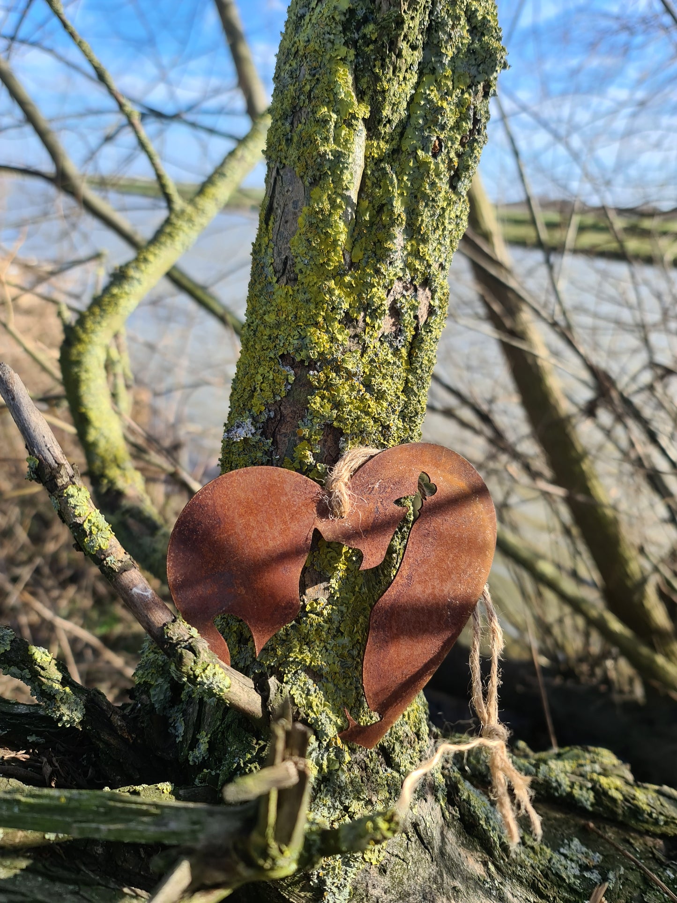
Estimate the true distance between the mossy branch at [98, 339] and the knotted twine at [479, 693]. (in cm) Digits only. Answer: 24.2
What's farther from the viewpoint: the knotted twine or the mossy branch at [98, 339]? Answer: mossy branch
